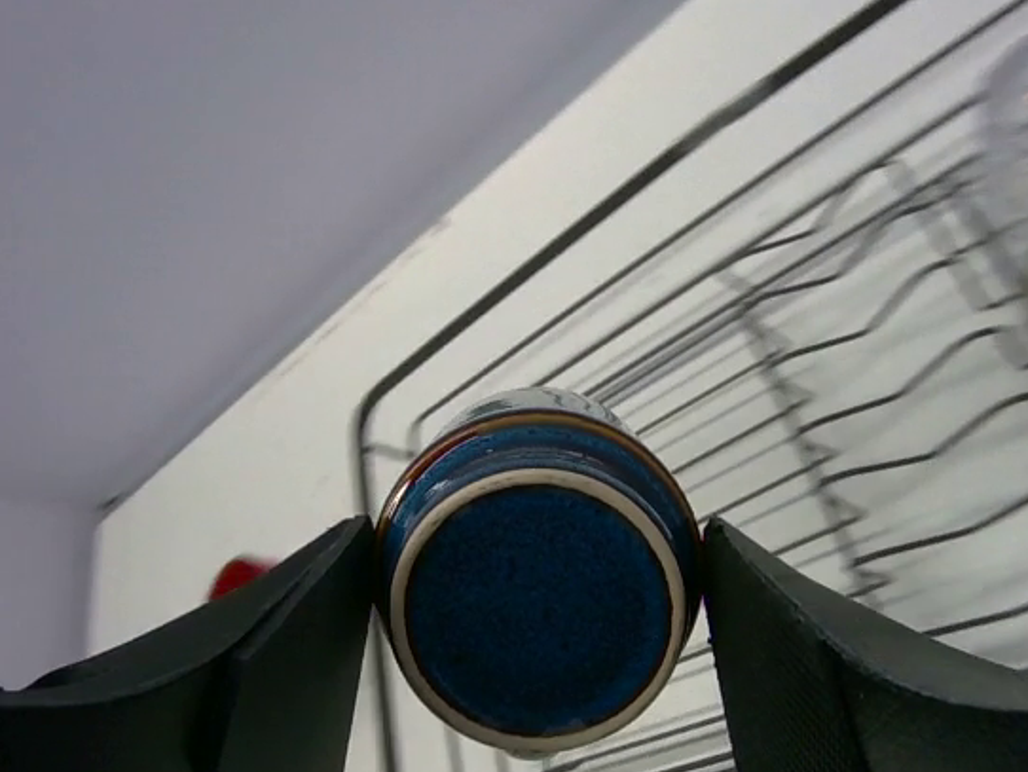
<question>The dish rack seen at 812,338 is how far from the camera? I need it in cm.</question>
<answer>~38.3 centimetres.</answer>
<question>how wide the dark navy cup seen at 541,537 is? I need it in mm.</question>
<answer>~57 millimetres.</answer>
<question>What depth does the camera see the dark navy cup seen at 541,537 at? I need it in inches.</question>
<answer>~4.7 inches.</answer>
